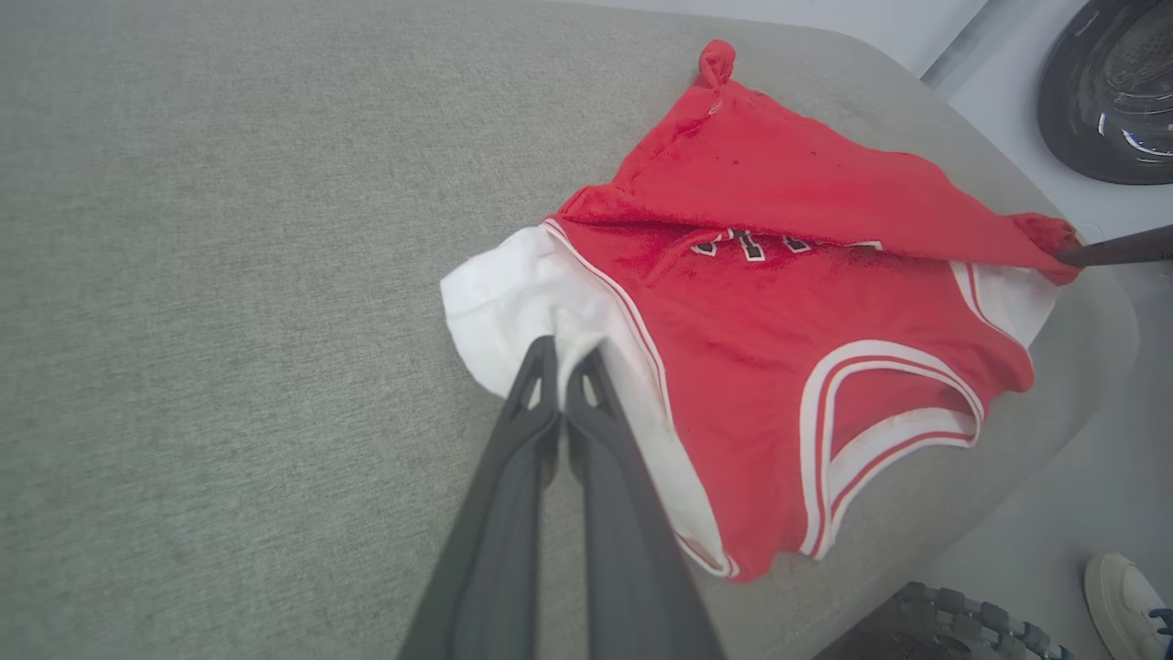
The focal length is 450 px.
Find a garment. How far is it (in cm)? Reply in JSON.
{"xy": [812, 296], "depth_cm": 26.7}
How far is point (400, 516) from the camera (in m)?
0.162
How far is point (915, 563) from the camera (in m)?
0.221
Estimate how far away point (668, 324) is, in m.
0.224
